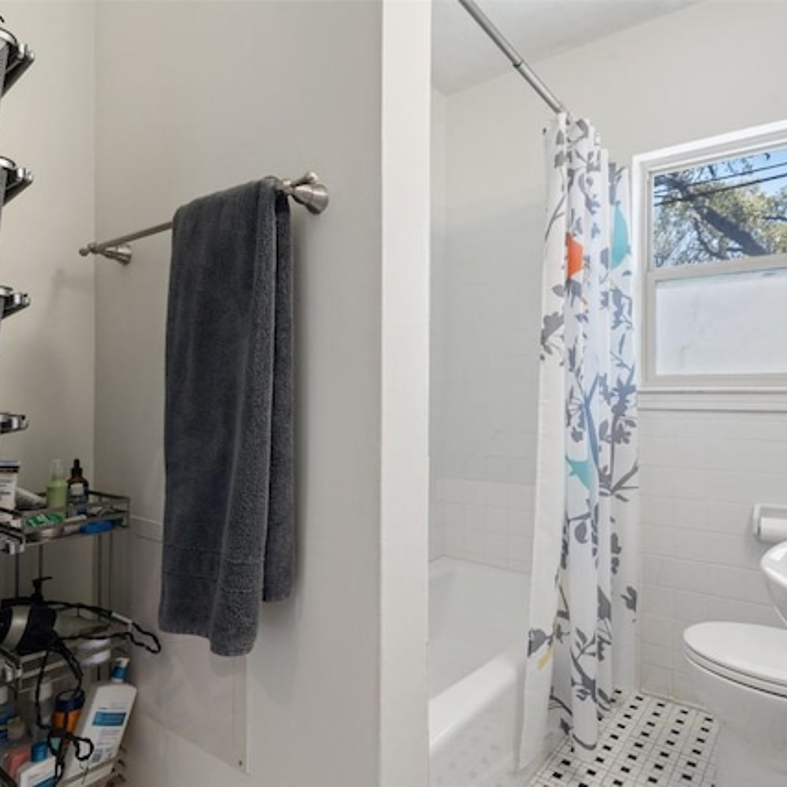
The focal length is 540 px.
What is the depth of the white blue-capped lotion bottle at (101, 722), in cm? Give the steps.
Endpoints: (124, 657), (85, 772)
Real size ≈ 25.5 cm
Apparent size = √((124 − 85)² + (772 − 657)²) = 121 px
Distance from the camera = focal length × real size ÷ apparent size = 540 × 25.5 ÷ 121 = 113.8 cm
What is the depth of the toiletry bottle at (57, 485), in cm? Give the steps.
Endpoints: (58, 459), (56, 511)
Real size ≈ 10.9 cm
Apparent size = √((58 − 56)² + (511 − 459)²) = 52 px
Distance from the camera = focal length × real size ÷ apparent size = 540 × 10.9 ÷ 52 = 113.2 cm
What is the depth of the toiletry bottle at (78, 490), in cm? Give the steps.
Endpoints: (78, 458), (77, 515)
Real size ≈ 12.2 cm
Apparent size = √((78 − 77)² + (515 − 458)²) = 57 px
Distance from the camera = focal length × real size ÷ apparent size = 540 × 12.2 ÷ 57 = 115.6 cm
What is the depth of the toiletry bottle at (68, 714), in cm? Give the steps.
Endpoints: (75, 689), (64, 732)
Real size ≈ 8.9 cm
Apparent size = √((75 − 64)² + (732 − 689)²) = 44 px
Distance from the camera = focal length × real size ÷ apparent size = 540 × 8.9 ÷ 44 = 109.2 cm
